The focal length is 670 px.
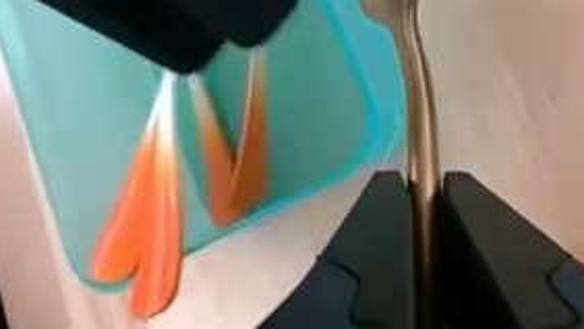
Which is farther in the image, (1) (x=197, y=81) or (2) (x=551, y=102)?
(1) (x=197, y=81)

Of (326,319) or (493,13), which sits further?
(493,13)

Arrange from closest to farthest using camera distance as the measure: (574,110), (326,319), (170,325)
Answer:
(326,319) < (574,110) < (170,325)

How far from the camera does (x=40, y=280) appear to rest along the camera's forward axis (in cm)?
35.1

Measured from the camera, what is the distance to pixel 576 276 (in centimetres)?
7.1

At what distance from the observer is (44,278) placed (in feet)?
1.15

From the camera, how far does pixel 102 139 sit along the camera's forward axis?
32.1cm

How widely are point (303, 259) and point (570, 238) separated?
0.338ft

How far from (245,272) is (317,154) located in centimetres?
6.1

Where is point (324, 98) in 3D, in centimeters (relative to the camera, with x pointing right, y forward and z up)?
(1.3, 25.9, 2.6)

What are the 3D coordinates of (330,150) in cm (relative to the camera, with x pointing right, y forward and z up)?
(1.5, 26.0, 0.6)

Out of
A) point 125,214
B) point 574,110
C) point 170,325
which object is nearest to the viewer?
point 574,110

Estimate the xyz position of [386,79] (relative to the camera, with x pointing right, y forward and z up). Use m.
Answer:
(0.034, 0.236, 0.030)

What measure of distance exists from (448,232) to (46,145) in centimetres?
28.7

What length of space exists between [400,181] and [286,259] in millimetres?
177

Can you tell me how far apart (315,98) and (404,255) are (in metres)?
0.19

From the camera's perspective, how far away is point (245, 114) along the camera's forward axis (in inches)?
10.67

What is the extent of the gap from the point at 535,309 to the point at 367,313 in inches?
0.65

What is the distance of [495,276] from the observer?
0.238 feet

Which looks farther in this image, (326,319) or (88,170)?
(88,170)

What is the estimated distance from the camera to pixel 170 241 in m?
0.21

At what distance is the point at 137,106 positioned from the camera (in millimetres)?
308

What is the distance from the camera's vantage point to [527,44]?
0.22 metres
